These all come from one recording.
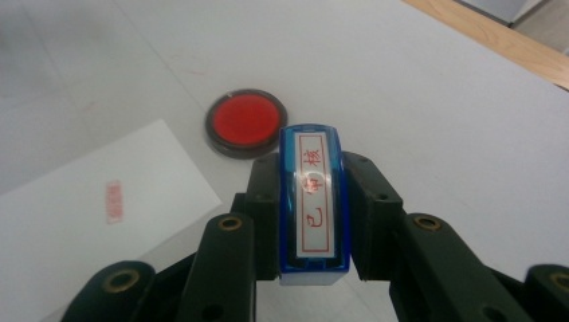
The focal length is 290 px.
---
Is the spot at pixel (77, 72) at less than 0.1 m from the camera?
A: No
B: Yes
A: No
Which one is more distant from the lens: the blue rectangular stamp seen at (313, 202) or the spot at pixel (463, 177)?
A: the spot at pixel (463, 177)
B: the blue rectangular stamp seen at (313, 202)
A: the spot at pixel (463, 177)
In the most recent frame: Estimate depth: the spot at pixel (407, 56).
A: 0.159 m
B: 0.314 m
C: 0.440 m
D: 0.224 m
B: 0.314 m
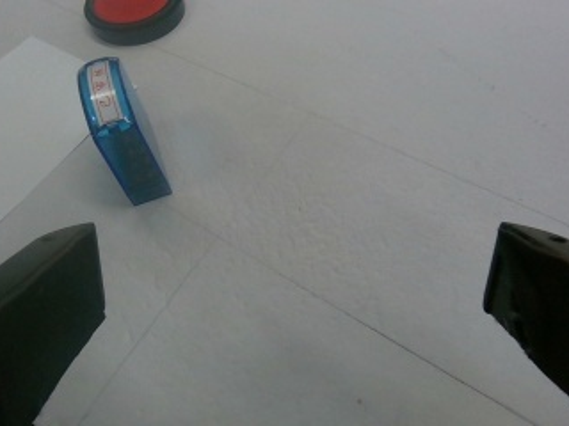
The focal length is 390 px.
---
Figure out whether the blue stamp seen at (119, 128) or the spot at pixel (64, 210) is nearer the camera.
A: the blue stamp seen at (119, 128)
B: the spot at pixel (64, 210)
A: the blue stamp seen at (119, 128)
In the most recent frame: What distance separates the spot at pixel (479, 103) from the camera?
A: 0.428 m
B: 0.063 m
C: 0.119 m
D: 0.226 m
D: 0.226 m
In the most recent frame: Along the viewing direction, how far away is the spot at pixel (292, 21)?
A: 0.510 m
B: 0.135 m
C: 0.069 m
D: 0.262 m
D: 0.262 m
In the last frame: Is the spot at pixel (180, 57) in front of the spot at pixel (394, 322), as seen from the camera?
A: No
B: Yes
A: No
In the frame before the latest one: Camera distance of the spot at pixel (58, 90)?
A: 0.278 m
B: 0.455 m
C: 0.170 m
A: 0.278 m
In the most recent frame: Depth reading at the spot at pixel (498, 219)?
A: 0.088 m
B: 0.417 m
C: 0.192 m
C: 0.192 m
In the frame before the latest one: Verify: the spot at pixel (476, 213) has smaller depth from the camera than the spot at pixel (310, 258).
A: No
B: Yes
A: No
